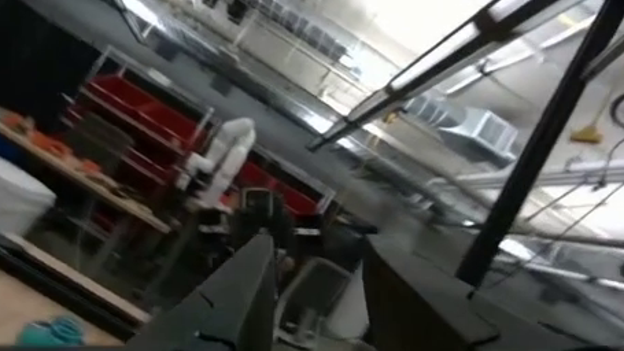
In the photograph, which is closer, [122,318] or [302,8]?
[122,318]

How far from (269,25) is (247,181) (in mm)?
1652

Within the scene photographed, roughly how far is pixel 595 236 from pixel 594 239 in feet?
0.097

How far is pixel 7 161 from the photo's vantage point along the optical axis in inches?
93.30

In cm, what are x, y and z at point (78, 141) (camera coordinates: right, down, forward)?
(-181.8, -26.2, 332.7)

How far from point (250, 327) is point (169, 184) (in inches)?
148.39

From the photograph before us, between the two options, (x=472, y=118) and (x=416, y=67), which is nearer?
(x=416, y=67)

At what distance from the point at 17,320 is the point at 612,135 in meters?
3.727

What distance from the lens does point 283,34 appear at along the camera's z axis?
15.012 feet

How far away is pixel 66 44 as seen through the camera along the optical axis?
4.157 m

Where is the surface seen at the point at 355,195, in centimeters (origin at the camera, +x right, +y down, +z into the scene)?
(49.6, 23.1, 519.6)

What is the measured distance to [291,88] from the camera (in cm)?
494.2

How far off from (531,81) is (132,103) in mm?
3255

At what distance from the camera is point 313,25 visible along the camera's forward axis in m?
3.966

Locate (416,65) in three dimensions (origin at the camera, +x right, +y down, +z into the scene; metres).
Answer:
(0.607, -0.650, 2.663)

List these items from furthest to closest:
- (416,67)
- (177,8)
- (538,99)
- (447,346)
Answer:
(177,8)
(538,99)
(416,67)
(447,346)

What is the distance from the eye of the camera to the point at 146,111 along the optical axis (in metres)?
3.811

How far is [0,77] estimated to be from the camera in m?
3.857

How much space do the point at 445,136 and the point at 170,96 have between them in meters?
2.573

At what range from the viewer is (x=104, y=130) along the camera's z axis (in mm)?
3383

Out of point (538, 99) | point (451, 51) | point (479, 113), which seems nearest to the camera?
point (451, 51)

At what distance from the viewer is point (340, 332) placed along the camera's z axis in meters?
5.399

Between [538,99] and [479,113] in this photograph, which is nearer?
[538,99]
